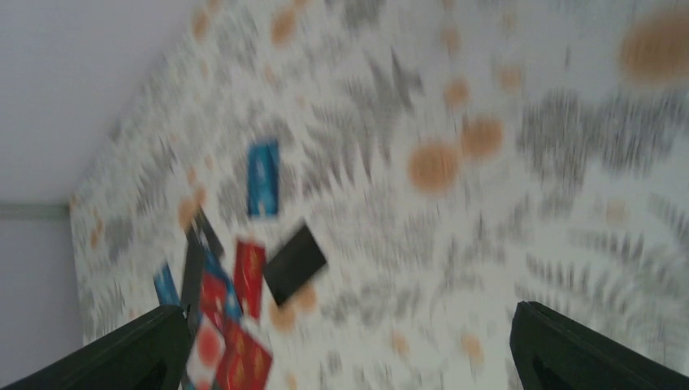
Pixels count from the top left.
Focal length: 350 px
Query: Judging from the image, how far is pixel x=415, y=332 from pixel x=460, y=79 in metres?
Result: My estimate is 0.194 metres.
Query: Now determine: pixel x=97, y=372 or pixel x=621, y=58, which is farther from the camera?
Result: pixel x=621, y=58
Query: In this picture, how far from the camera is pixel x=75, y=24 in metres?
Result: It's 0.461 metres away.
